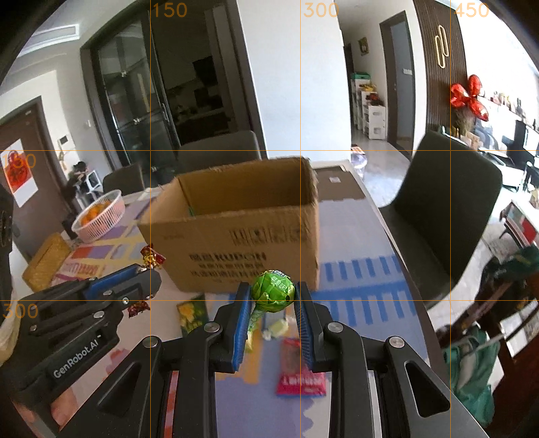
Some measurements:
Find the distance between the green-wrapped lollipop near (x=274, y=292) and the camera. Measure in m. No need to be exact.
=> 0.11m.
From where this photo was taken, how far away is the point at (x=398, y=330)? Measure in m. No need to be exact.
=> 0.21m.
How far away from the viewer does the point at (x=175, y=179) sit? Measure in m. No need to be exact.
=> 0.33m.
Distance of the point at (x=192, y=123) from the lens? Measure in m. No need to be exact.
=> 2.98m.
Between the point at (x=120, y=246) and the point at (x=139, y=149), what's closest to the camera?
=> The point at (x=120, y=246).
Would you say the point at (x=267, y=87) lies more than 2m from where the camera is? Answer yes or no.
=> No.
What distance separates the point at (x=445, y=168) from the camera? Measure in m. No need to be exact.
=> 0.45m.
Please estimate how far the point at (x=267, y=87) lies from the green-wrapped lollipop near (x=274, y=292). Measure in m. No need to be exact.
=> 1.35m.
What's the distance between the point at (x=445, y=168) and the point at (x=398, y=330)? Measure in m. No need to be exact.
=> 0.55m.
